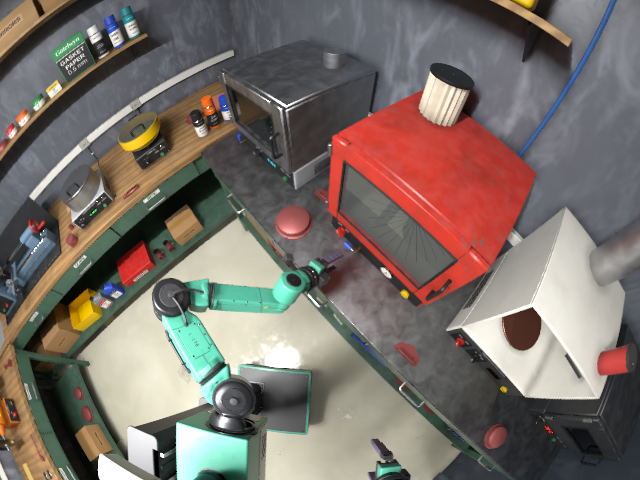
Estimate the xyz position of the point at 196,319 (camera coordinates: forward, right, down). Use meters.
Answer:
(0.483, -0.265, 0.171)

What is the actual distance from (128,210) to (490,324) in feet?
5.613

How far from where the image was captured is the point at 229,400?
407 mm

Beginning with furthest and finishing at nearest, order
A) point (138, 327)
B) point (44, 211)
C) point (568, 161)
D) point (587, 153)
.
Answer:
point (138, 327), point (44, 211), point (568, 161), point (587, 153)

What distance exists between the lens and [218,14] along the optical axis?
109.0cm

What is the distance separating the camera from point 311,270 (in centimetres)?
67.3

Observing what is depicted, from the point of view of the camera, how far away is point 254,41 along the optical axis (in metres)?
1.222

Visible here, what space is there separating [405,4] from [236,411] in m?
1.171

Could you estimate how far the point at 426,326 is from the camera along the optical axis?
824 millimetres

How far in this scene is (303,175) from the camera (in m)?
1.009

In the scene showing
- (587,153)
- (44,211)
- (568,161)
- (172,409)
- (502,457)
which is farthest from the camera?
(172,409)

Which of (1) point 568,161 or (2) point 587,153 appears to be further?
(1) point 568,161

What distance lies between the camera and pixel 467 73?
56.2 centimetres

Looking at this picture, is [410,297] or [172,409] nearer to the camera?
[410,297]

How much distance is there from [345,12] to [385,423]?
2238 mm

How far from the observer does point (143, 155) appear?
1.071 metres

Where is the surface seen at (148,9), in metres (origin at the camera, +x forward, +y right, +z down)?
(0.764, -0.970, -1.304)

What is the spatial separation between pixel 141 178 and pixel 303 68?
1.012 m

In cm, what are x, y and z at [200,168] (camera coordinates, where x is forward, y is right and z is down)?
(130.4, -68.4, -40.9)

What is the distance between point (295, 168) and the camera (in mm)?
935

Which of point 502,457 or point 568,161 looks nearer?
point 568,161

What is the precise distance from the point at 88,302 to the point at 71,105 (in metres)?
1.530

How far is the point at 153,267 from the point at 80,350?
1283 mm
